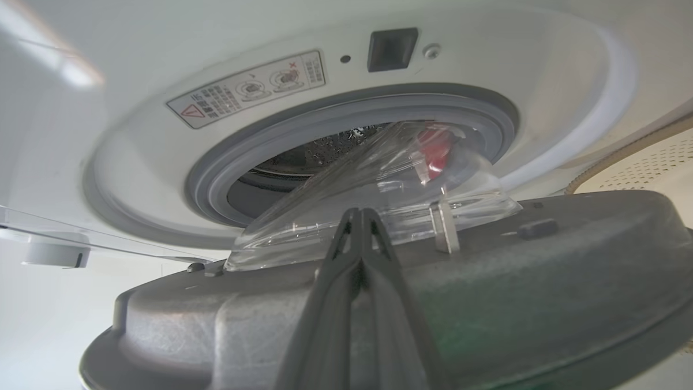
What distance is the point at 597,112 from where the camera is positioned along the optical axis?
230 millimetres

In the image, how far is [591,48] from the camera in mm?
162

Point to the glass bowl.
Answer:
(397, 197)

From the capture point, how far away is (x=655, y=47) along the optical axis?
16.1 cm

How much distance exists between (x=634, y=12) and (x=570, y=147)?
0.175 m

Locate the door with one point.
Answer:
(500, 283)

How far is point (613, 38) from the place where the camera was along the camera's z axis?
0.156 meters

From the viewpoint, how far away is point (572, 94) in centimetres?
20.5

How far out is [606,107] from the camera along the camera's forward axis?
223mm

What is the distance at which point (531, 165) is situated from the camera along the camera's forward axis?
0.319m

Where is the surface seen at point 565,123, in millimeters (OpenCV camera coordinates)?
(192, -63, 243)

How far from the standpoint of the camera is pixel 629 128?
10.27 inches

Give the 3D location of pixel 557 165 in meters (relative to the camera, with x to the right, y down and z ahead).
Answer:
(0.250, -0.035, 0.328)
